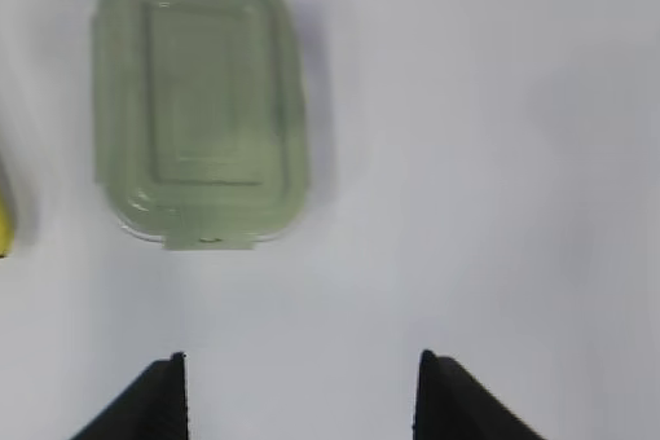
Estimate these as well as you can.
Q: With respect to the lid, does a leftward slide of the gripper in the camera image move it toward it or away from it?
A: toward it
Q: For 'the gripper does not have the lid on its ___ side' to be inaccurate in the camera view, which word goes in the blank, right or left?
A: left
